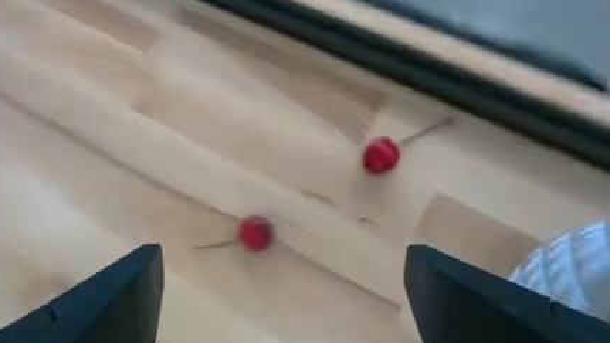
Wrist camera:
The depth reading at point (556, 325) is 0.07 m.
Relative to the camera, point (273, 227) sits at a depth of 0.31 m.
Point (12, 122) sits 0.35 m from the camera.
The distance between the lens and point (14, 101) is 0.35 m.
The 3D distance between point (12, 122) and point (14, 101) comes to 0.02 m.
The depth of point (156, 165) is 0.33 m.
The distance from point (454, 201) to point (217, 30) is 0.20 m.
